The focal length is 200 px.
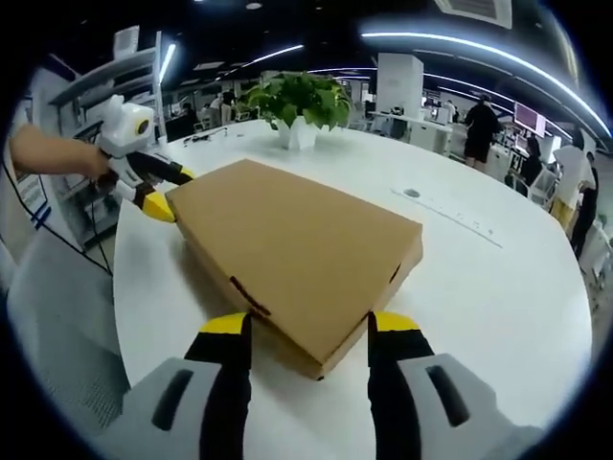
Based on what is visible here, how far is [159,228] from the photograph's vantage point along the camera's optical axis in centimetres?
32.3

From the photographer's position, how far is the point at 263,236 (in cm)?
15.6

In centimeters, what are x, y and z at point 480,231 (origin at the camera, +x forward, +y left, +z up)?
(30.4, -35.8, -1.1)

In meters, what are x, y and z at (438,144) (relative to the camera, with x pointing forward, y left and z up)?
(2.347, -1.931, 1.214)

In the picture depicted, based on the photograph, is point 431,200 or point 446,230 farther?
point 431,200

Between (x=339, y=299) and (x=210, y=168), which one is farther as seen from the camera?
(x=210, y=168)

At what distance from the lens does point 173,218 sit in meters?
0.200

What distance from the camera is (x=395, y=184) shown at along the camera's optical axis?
0.463 m

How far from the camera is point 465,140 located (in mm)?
1909

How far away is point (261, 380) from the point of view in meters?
0.139

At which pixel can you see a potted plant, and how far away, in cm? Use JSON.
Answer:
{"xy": [299, 105], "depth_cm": 56.3}

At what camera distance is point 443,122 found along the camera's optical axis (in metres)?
3.659

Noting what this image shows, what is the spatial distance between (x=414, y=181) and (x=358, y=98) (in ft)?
19.285

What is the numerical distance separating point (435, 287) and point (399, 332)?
18.7cm

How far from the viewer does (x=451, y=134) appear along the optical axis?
2.093 m

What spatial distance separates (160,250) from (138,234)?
10.9cm

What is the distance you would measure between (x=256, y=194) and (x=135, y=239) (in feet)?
1.010

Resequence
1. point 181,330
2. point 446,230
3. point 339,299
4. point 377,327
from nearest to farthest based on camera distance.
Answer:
1. point 377,327
2. point 339,299
3. point 181,330
4. point 446,230
